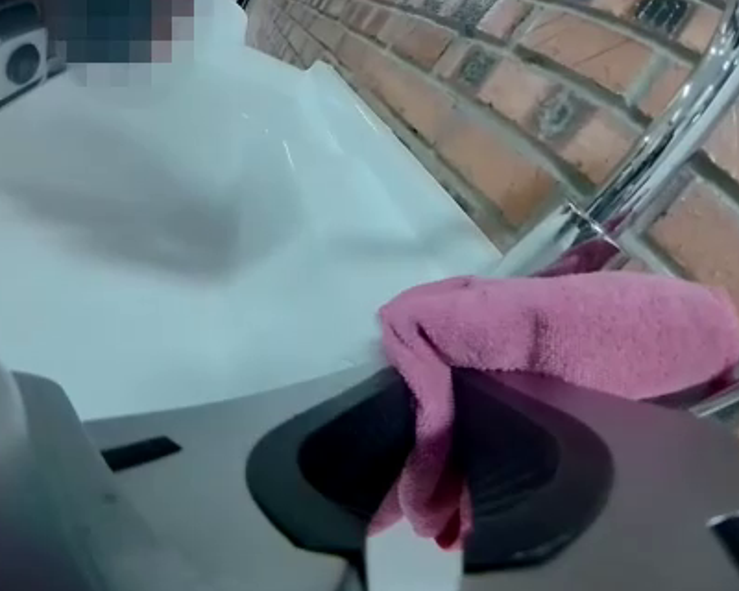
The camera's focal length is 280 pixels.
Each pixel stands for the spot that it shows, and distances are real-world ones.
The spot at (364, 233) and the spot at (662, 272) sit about 20.8cm from each other.
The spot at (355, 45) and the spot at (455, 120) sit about 29.0cm from each other.
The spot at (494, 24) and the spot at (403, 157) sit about 16.6cm from each other.
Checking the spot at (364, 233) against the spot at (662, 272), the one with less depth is the spot at (662, 272).
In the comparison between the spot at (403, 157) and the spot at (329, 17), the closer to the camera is the spot at (403, 157).
